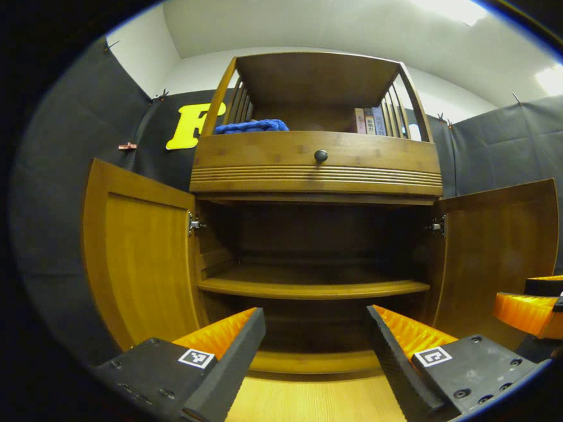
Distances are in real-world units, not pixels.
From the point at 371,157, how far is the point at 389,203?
113 mm

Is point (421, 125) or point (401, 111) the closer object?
point (421, 125)

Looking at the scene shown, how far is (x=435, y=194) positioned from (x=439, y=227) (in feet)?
0.267

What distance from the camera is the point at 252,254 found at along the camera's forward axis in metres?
0.714

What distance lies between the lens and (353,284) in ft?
1.280

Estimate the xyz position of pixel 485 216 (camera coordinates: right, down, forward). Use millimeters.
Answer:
(320, 8, 203)

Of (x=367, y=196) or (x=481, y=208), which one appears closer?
(x=481, y=208)

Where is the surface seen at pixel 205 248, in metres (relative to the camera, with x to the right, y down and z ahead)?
(-0.184, 0.099, 0.465)

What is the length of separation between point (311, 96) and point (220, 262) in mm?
806

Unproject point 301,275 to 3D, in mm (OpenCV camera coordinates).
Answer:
(49, 188, 499)

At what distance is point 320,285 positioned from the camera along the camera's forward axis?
0.397 meters

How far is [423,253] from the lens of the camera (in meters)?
0.390

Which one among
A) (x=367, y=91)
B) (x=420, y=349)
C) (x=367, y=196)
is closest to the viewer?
(x=420, y=349)

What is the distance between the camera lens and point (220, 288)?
384 millimetres

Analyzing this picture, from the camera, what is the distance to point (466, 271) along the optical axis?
23.1cm

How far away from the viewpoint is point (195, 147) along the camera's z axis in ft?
2.911

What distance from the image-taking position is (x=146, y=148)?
87.0 cm

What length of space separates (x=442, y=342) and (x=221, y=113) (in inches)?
45.65

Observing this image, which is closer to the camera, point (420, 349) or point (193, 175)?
point (420, 349)

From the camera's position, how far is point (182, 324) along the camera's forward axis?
305 mm

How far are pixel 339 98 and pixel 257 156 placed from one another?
610mm

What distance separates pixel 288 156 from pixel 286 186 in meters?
0.071

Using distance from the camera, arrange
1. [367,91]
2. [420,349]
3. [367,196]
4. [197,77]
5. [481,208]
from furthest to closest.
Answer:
[197,77] > [367,91] > [367,196] > [481,208] > [420,349]
